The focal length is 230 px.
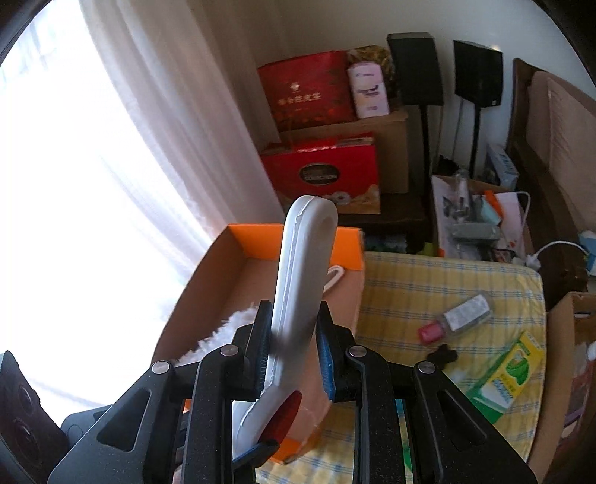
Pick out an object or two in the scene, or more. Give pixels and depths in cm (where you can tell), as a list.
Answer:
- small pink-capped bottle (458,317): 23.4 cm
- white handle (306,253): 8.2 cm
- box (253,238): 40.2 cm
- yellow checked cloth (410,283): 32.3 cm
- green carton (503,380)

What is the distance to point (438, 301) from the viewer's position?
0.946ft

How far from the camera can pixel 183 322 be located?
32.9 centimetres

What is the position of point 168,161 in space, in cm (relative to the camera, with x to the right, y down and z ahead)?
(-19.5, -13.5, 30.6)

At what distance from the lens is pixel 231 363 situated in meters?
0.071

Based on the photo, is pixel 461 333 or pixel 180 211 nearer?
pixel 461 333

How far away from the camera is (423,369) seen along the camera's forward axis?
63mm

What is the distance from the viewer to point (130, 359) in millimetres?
434

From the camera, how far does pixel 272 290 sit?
15.59 inches

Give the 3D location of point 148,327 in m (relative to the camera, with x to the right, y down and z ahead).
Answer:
(-0.370, 0.207, 0.478)

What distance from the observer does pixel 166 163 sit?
12.09 inches

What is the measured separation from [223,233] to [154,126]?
0.225m

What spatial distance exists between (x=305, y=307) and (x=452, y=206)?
651mm

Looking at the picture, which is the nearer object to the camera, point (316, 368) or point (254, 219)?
point (316, 368)

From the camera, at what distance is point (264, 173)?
1.784ft

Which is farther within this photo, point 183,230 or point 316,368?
point 183,230

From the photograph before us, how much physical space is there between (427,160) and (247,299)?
81.1cm

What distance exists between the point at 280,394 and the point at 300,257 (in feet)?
0.248
